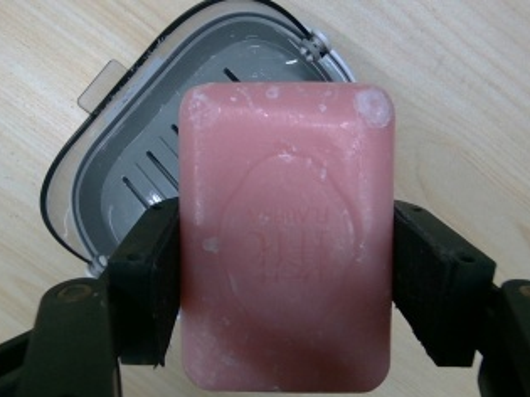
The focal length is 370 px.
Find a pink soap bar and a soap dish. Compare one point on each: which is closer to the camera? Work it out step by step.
Pink soap bar: at (288, 142), depth ≈ 8.1 cm
Soap dish: at (236, 41), depth ≈ 16.0 cm
Depths: 8.1 < 16.0
Closer to the camera: pink soap bar
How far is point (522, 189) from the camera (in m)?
0.19
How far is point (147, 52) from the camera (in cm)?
18.0
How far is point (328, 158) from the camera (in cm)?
8.1
